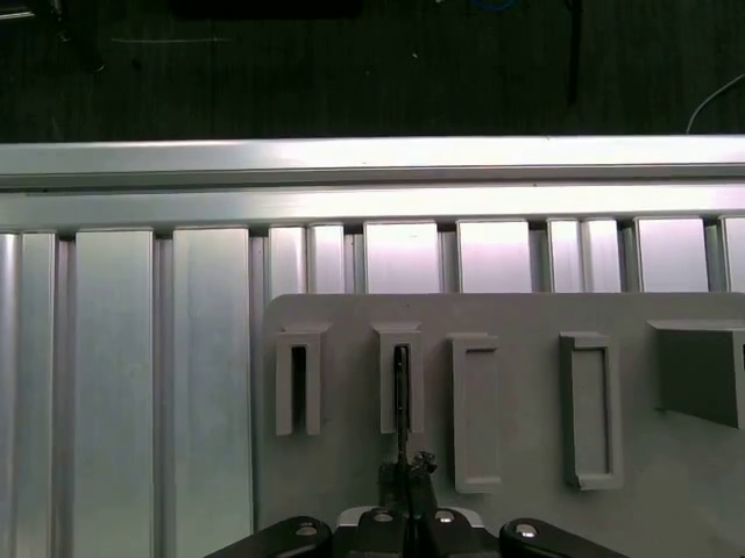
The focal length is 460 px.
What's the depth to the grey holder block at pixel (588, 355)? ~18 cm
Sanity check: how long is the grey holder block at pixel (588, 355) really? ~6 cm
